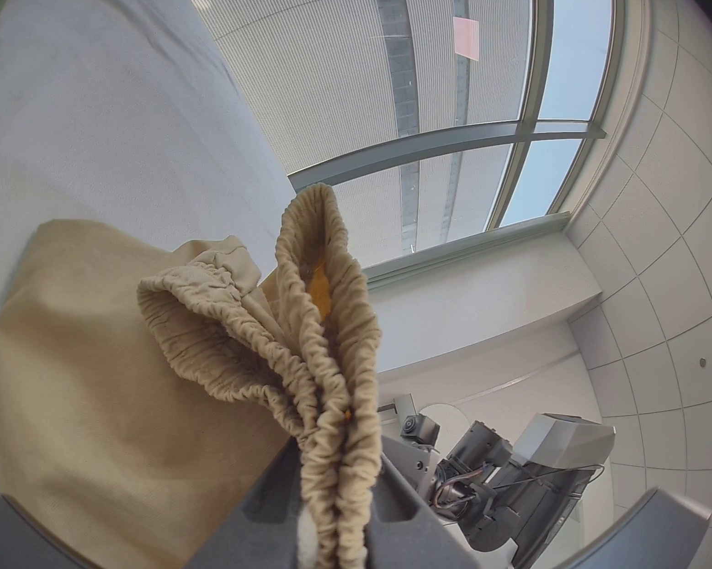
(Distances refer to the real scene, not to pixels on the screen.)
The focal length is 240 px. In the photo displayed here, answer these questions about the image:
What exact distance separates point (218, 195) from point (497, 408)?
9.725 ft

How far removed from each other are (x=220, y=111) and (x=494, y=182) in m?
1.976

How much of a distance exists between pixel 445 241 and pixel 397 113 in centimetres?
126.1

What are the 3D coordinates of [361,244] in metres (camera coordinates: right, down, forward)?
(0.048, -0.316, 1.875)

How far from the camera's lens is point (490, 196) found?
1869 millimetres

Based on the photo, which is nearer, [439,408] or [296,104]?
[296,104]

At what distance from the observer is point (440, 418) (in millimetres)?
2182

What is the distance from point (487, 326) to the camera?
1906 millimetres

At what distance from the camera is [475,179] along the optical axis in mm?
1665

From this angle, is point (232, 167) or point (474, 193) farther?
point (474, 193)

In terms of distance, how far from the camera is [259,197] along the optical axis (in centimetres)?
58.7

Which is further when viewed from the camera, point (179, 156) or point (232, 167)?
point (232, 167)

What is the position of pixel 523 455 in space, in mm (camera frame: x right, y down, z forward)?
(218, 204, 219)

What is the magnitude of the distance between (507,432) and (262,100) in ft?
11.195

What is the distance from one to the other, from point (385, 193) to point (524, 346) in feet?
7.702

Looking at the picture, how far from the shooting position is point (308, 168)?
132.7 centimetres

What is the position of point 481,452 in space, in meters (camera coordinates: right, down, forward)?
(0.142, 0.176, 0.205)

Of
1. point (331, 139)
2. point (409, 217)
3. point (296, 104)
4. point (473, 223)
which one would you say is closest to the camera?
point (296, 104)

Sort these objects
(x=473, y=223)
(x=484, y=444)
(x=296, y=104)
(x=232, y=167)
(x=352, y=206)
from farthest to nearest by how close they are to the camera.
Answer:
(x=473, y=223), (x=352, y=206), (x=296, y=104), (x=232, y=167), (x=484, y=444)

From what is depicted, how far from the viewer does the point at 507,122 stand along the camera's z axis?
131.1 centimetres

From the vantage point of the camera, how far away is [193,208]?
0.897ft

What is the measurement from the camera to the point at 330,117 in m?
1.118

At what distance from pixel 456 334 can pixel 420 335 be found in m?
0.310
